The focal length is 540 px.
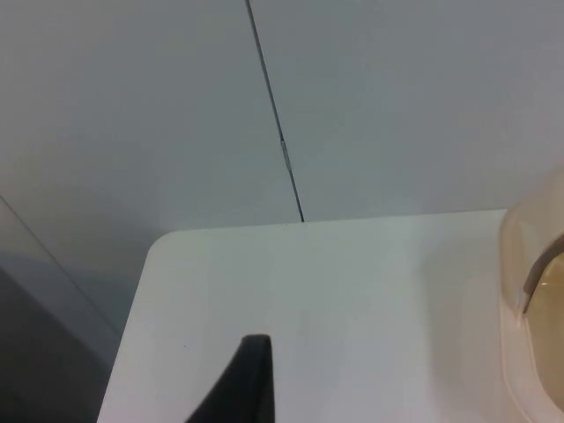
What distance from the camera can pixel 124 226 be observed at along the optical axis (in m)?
0.763

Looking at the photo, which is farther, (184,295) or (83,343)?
(83,343)

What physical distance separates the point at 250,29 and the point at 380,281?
0.328m

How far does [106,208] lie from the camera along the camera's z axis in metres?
0.735

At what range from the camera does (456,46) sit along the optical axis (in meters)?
0.508

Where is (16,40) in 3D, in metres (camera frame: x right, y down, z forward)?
(-0.264, -0.177, 0.534)

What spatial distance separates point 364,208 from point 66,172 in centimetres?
38.0

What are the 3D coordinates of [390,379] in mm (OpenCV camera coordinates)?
(110, 166, 569)

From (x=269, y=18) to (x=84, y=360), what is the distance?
0.876 metres

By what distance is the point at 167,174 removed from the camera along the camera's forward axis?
67.6cm

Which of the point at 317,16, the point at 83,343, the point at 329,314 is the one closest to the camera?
the point at 317,16

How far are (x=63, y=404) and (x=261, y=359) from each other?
54.25 inches

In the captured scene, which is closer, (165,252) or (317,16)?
(317,16)

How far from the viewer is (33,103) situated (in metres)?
0.597

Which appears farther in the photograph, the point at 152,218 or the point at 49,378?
the point at 49,378

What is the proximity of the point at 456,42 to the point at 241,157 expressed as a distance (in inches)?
10.51

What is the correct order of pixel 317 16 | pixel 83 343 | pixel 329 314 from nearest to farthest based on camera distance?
pixel 317 16, pixel 329 314, pixel 83 343

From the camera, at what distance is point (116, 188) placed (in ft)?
2.299

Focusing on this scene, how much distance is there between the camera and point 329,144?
617 millimetres

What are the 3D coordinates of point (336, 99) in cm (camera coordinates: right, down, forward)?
(5.3, -12.7, 56.5)

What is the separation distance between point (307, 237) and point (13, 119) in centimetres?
37.9

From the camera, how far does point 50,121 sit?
0.616m

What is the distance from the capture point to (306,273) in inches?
26.90
